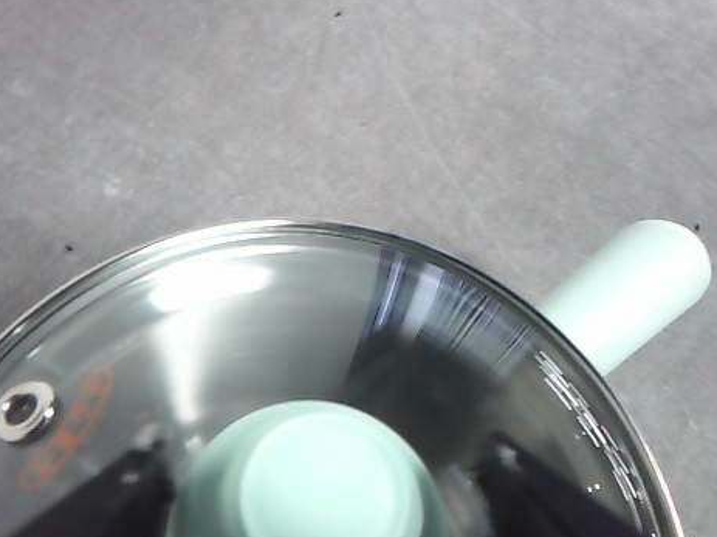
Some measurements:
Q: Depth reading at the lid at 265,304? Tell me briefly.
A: The camera is 17.5 cm from the lid at 265,304.
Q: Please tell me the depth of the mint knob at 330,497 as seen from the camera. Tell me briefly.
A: The camera is 10.5 cm from the mint knob at 330,497.
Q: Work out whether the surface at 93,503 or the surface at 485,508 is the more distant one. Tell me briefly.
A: My answer is the surface at 485,508.
